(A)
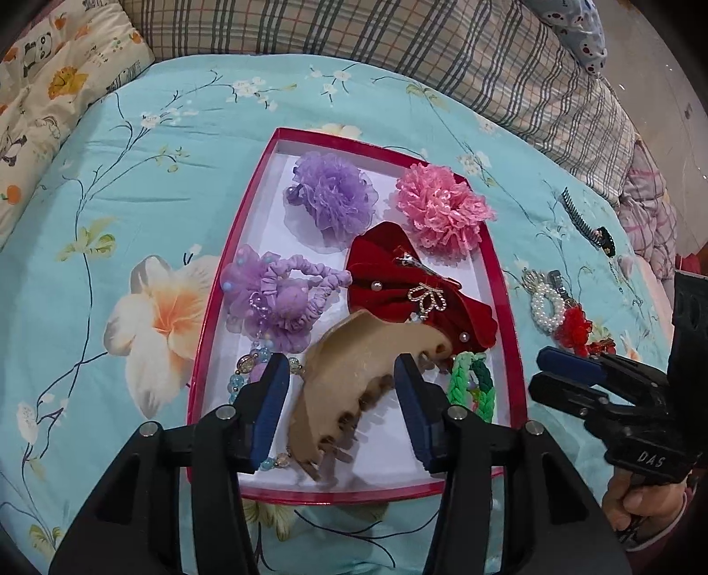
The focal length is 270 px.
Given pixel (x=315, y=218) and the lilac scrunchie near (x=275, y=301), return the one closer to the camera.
The lilac scrunchie near (x=275, y=301).

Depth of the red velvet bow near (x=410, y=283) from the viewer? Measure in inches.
7.3 inches.

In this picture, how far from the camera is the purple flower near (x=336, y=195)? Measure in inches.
7.7 inches.

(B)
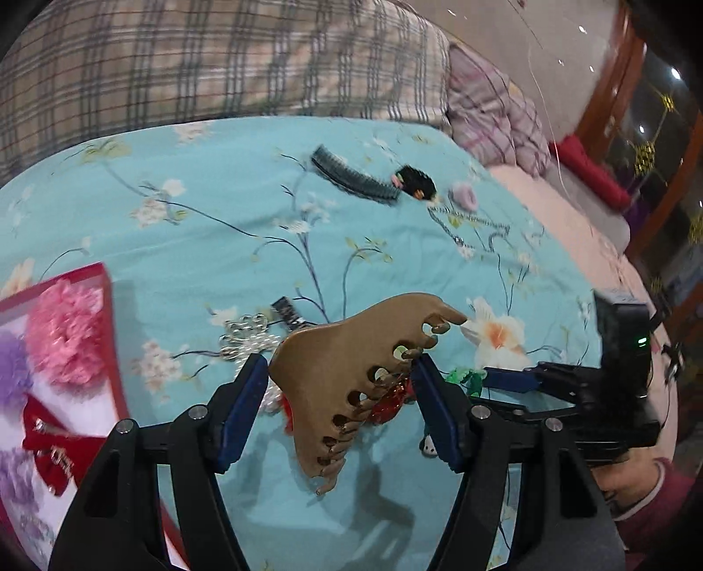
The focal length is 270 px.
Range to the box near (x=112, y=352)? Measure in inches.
6.0 inches.

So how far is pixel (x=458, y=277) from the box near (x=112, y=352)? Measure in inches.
13.7 inches.

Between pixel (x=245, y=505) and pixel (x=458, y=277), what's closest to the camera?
Pixel (x=245, y=505).

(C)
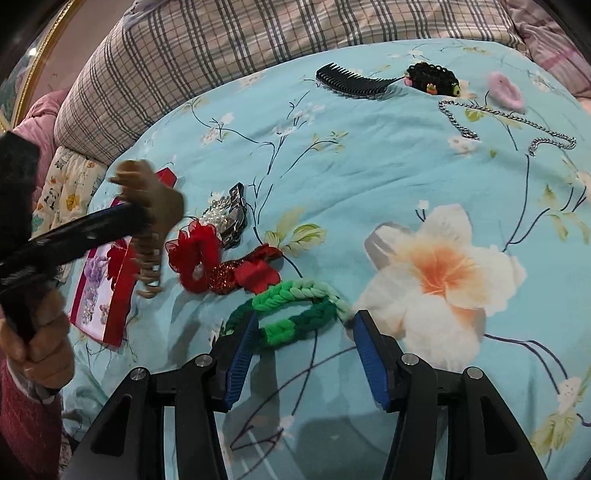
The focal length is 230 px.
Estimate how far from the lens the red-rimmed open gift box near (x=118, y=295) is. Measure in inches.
9.0 inches.

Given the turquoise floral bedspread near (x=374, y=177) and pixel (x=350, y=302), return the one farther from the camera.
The turquoise floral bedspread near (x=374, y=177).

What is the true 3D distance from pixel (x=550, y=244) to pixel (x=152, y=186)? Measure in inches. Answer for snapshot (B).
26.2 inches.

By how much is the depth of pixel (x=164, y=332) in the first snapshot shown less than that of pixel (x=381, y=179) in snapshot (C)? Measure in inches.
0.9 inches.

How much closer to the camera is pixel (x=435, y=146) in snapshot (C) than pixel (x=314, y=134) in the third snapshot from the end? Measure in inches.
3.0 inches.

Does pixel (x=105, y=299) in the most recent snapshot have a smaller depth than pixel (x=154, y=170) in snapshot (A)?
No.

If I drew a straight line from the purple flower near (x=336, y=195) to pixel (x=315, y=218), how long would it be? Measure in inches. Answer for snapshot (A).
1.0 inches.

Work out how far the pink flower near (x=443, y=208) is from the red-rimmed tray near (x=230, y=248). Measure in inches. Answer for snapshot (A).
6.7 inches.

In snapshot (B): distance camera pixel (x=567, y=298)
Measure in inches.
12.8 inches.

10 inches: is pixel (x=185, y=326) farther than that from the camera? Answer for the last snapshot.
No.

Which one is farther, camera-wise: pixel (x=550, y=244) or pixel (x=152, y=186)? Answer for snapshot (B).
Pixel (x=550, y=244).

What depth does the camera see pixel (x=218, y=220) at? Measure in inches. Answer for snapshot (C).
9.4 inches.

